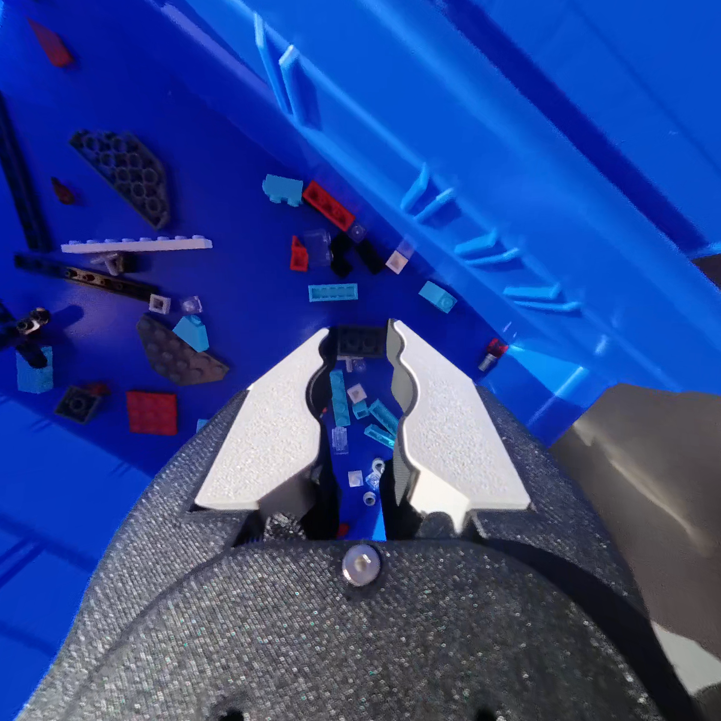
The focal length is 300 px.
Query: Is the spot at (606, 260) at a shallower depth than the spot at (35, 222)? (Y/N)
Result: Y.
Query: I'd like the distance from the camera to the blue parts bin seen at (448, 128). Use centimetres.
Result: 5.9 cm.
Query: What's farther from the viewpoint: the spot at (446, 296) or the spot at (465, 493)?
Result: The spot at (446, 296).
Query: What depth does the camera see the spot at (575, 334) at? Use centimetres.
Result: 10.0 cm.
Query: How far from the camera would you say the spot at (331, 700) is? Use centimetres.
Result: 3.8 cm.
Query: Please determine how far apart the spot at (575, 334) and the blue parts bin seen at (448, 128) are. Use centimetres.
Result: 7.7 cm.
Query: Along the viewing direction, how far away is the spot at (567, 34)? Use centimetres.
Result: 6.9 cm.
